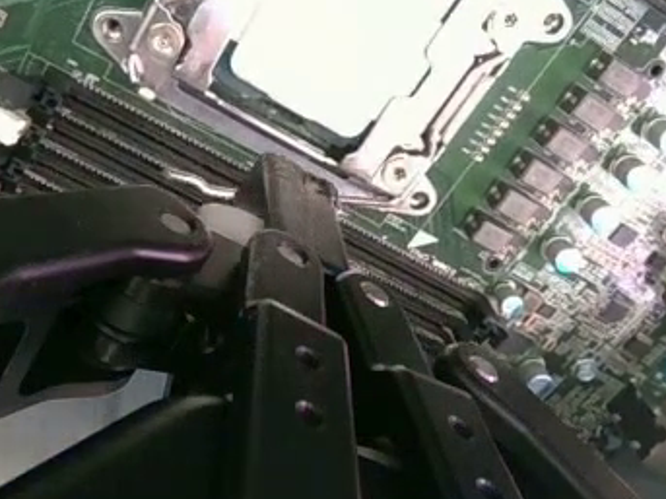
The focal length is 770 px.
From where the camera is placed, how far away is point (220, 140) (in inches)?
8.02

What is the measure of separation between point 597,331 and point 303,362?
0.592ft

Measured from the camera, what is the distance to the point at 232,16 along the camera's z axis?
0.182 metres

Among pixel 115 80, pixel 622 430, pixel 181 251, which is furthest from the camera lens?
pixel 622 430

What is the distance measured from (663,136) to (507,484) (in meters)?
0.150

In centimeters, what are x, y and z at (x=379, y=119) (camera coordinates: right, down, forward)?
(1.1, -3.3, 20.0)

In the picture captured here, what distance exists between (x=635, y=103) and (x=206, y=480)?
0.179 metres

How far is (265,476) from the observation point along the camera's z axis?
0.233 feet

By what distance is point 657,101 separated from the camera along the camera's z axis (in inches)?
8.55

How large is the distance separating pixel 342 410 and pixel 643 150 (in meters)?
0.166

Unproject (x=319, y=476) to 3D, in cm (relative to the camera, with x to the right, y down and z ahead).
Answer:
(-0.1, 2.2, 7.5)

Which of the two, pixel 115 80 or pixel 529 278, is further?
pixel 529 278

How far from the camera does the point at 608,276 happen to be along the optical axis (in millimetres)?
243

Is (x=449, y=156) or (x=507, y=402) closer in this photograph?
(x=507, y=402)

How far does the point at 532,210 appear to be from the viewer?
22.0 cm

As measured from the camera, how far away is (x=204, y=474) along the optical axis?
0.077 metres

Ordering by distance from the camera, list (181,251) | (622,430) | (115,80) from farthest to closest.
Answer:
(622,430), (115,80), (181,251)

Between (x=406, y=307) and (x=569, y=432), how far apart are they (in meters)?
0.118

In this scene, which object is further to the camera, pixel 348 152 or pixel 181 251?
pixel 348 152

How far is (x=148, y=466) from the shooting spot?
0.243 feet

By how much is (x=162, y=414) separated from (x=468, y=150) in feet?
0.496

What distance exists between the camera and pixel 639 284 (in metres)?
0.246

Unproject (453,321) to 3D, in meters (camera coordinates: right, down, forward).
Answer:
(0.036, 0.022, 0.239)
